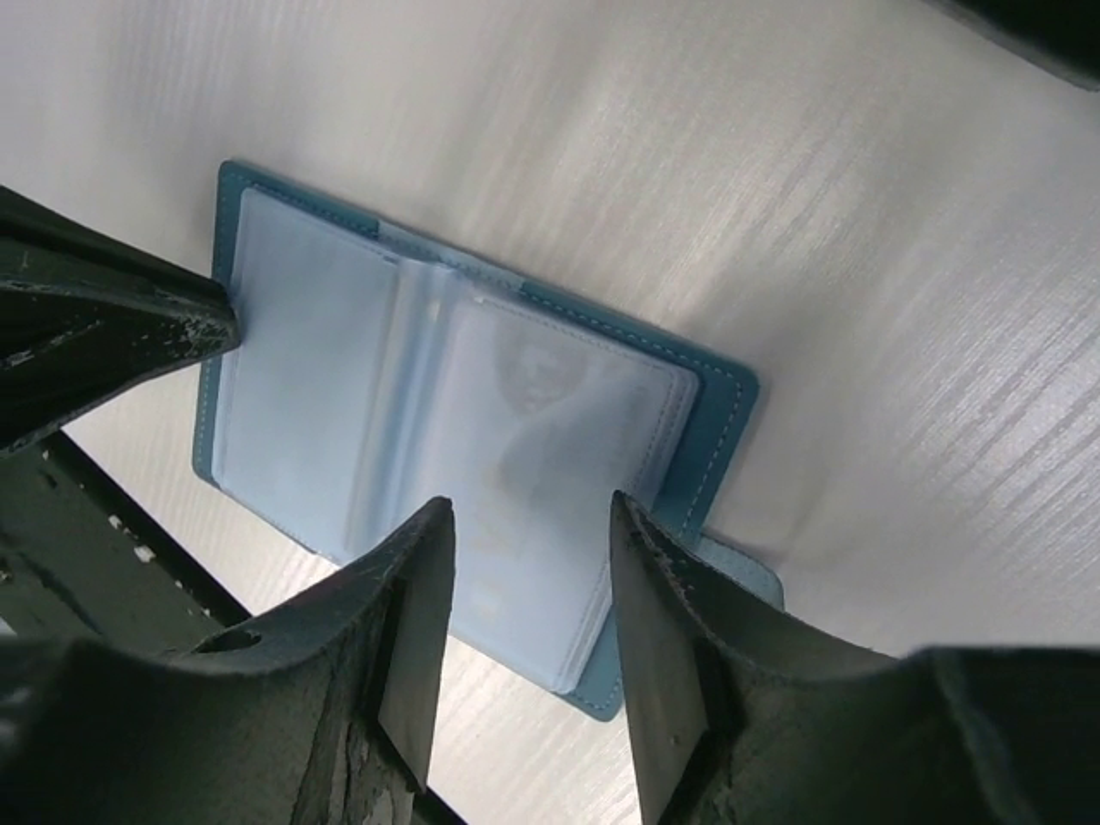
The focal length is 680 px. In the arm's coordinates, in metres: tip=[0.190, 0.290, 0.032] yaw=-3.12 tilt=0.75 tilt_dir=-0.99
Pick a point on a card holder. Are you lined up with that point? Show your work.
Card holder: at (403, 373)
Spot straight below the gripper: (560, 489)
Offset right in the image ≈ -0.043 m
Offset up in the image ≈ 0.024 m
Image right, in the arm's axes = (cos(yaw), sin(yaw)) = (cos(-3.12), sin(-3.12)) = (-1.000, -0.022)
Image up, in the arm's axes = (-sin(yaw), cos(yaw)) = (0.022, -1.000)
Move = offset right × image right + offset up × image up = -0.043 × (-1.000, -0.022) + 0.024 × (0.022, -1.000) = (0.044, -0.023) m
Goal = tip + move = (0.190, 0.290) + (0.044, -0.023) = (0.234, 0.267) m
Length of the move = √(0.044² + (-0.023)²) = 0.050 m
Lined up (within 0.02 m)? 0.050 ≥ 0.02, so no
